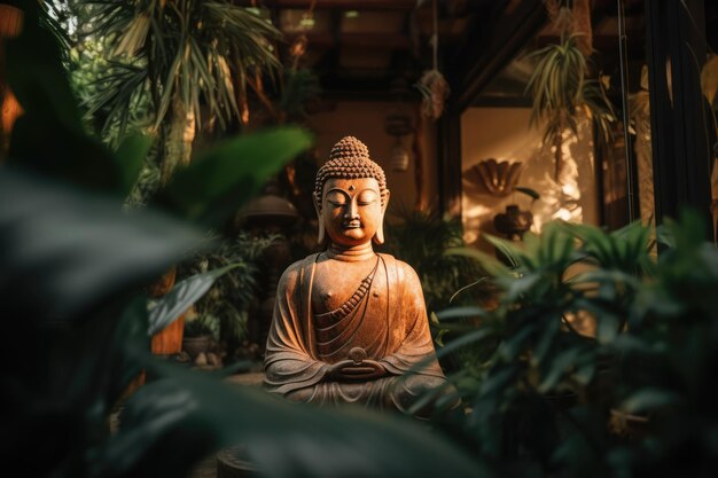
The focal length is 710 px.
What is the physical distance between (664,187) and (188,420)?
7.10 ft

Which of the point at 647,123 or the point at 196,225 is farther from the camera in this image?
the point at 647,123

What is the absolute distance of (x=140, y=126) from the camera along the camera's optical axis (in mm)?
4801

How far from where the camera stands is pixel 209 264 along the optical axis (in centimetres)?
530

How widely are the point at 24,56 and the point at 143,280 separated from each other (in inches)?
11.2

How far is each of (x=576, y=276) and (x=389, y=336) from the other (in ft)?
4.57

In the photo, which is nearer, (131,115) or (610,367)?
(610,367)

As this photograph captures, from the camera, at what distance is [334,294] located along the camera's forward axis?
2367 mm

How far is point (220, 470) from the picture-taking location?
2.13 metres

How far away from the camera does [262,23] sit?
4.29m

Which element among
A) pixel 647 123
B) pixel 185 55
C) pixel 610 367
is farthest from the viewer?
pixel 185 55

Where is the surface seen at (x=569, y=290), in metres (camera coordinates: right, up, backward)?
(0.28, -0.07, -0.95)

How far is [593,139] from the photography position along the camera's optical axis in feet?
14.4

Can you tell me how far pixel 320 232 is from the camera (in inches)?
100

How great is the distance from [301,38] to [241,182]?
4710 mm

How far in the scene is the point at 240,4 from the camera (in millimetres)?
4871

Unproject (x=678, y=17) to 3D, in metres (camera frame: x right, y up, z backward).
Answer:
(1.10, 0.76, -2.47)

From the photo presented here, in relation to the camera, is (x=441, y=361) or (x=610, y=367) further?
(x=441, y=361)

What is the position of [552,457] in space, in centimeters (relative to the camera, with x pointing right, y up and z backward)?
(24, -28, -90)

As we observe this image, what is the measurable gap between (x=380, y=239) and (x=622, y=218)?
1.61 m

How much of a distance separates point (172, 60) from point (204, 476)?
98.4 inches

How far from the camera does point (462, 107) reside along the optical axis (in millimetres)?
5961

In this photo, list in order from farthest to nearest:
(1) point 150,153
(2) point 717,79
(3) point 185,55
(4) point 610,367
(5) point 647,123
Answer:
(1) point 150,153 > (3) point 185,55 > (5) point 647,123 > (2) point 717,79 > (4) point 610,367
